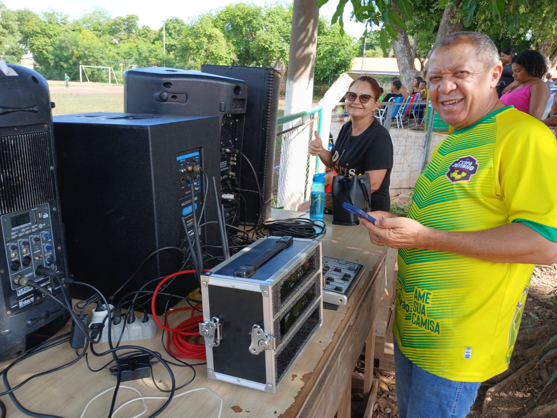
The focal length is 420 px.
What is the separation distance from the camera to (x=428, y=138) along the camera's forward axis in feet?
25.6

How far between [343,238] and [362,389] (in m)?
1.11

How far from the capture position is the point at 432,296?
1.32m

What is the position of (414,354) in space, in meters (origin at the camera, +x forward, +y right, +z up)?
(1.40, 0.46, -0.49)

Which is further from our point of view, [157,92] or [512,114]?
[157,92]

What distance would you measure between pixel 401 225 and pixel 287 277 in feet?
1.52

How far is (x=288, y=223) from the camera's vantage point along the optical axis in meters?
1.99

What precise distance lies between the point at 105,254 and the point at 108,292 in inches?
4.9

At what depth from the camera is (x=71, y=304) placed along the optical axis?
1116mm

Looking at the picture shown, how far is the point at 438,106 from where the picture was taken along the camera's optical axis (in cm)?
135

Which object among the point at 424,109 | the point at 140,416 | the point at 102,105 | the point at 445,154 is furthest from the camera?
the point at 102,105

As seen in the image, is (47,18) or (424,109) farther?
(47,18)

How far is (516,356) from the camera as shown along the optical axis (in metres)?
2.82

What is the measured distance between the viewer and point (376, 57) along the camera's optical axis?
48.2m

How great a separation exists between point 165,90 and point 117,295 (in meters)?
0.72

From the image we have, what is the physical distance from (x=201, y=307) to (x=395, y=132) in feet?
25.3

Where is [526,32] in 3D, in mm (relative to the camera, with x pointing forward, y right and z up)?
(14219, 8431, 5994)

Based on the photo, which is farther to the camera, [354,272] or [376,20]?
[376,20]

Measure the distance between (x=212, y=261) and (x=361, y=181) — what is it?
803 millimetres

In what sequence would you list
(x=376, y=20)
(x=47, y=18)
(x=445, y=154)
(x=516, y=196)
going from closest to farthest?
1. (x=516, y=196)
2. (x=445, y=154)
3. (x=376, y=20)
4. (x=47, y=18)

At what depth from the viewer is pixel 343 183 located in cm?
195

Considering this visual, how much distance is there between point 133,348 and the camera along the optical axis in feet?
3.43

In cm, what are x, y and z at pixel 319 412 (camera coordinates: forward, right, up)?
(114, 11, -55)
